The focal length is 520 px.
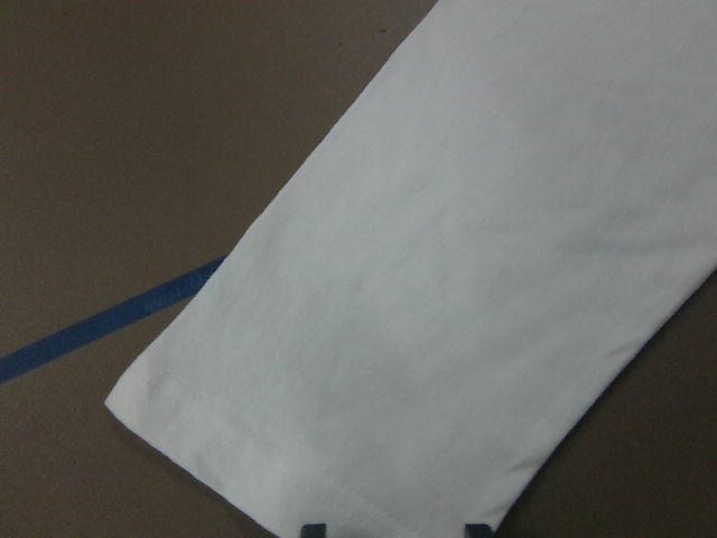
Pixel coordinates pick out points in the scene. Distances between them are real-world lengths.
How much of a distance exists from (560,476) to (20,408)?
18.8 cm

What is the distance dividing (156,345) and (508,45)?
19.8cm

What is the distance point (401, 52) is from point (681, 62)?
12.2cm

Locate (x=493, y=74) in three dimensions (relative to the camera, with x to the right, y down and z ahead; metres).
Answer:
(0.059, -0.087, 0.230)

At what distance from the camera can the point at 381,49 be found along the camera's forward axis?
0.790 ft

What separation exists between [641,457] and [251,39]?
0.237m

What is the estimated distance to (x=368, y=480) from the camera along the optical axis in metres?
0.169

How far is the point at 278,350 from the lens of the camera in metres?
0.188

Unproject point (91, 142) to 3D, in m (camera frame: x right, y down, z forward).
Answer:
(-0.119, -0.057, 0.231)

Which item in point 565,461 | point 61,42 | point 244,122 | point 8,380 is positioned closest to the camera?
point 565,461

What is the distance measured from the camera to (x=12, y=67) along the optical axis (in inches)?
9.98

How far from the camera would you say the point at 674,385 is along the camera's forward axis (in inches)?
6.89

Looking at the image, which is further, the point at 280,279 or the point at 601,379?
the point at 280,279

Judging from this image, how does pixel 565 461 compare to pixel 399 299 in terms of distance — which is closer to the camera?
pixel 565 461

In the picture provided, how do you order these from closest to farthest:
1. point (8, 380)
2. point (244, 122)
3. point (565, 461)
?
point (565, 461) < point (8, 380) < point (244, 122)

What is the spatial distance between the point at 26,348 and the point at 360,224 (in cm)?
13.5

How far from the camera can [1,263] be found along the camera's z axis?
211 millimetres

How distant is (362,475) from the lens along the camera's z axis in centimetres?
17.0

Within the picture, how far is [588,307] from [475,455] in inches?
2.62

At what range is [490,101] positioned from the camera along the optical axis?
224 millimetres

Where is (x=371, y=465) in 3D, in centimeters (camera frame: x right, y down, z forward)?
(0.4, 6.3, 17.1)

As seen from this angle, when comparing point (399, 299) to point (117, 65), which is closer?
point (399, 299)

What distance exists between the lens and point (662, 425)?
17.1 centimetres
